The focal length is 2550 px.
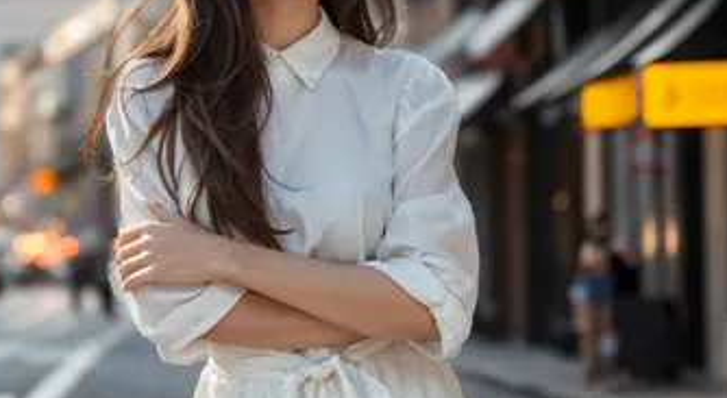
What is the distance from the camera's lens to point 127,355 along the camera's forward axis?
93.3 feet

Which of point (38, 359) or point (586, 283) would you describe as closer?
point (586, 283)

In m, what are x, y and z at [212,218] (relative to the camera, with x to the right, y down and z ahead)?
(-0.22, 0.03, 3.66)

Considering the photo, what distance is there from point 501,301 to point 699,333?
999 cm

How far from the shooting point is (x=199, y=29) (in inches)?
147

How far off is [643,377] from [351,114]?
62.0 ft

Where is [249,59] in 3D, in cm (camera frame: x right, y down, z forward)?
(-17, -20, 369)

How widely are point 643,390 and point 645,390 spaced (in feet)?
0.06

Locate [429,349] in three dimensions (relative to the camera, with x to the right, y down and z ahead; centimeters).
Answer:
(10, 22, 367)

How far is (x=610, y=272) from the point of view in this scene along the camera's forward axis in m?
23.3

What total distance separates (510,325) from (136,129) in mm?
30113

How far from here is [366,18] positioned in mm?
3913

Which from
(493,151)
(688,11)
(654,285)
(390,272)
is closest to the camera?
(390,272)

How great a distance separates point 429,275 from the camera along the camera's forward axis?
3.60m

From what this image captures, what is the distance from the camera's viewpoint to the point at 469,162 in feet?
122

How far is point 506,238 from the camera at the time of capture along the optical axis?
3443 centimetres

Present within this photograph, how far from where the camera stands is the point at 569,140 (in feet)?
101

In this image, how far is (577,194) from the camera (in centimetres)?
3025

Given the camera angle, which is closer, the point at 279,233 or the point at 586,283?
the point at 279,233

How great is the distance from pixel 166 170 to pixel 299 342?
0.32m

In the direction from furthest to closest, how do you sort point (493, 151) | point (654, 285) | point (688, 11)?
point (493, 151) → point (654, 285) → point (688, 11)

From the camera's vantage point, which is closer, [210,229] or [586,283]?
[210,229]

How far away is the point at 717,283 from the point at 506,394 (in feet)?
7.73
